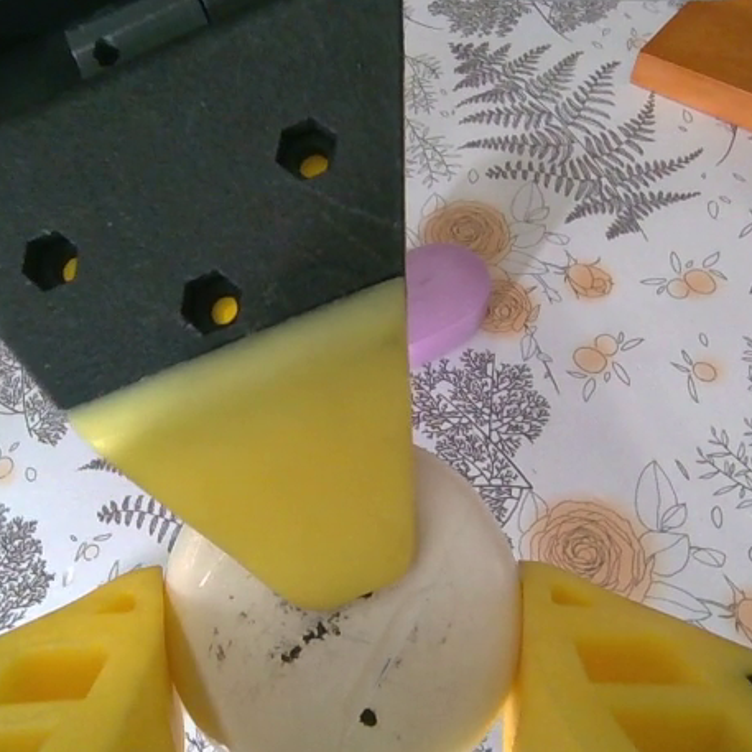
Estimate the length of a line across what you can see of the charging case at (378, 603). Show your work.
Real size ≈ 4.4 cm
Edges: (170, 603), (517, 603)
Size in the image = 517 − 170 = 347 px
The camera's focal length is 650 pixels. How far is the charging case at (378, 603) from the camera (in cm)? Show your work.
Depth = focal length × real size ÷ size in the image = 650 × 4.4 ÷ 347 = 8.2 cm
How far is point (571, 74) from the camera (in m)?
0.336
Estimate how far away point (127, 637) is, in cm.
7.2
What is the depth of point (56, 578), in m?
0.239
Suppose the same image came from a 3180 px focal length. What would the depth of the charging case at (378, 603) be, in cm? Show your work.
Depth = focal length × real size ÷ size in the image = 3180 × 4.4 ÷ 347 = 40.3 cm
